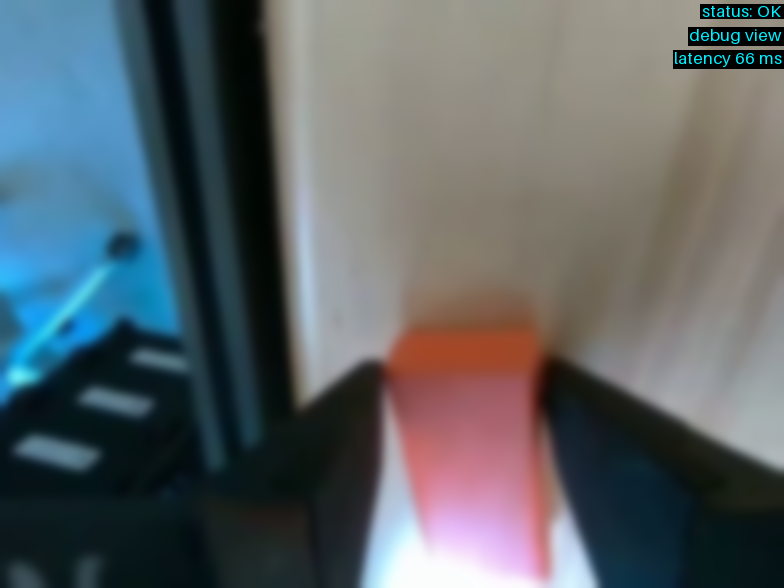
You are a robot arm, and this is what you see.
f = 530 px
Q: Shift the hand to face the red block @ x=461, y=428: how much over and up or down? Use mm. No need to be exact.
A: 3 mm to the left, 7 mm down
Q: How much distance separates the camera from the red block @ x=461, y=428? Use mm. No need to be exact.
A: 107 mm
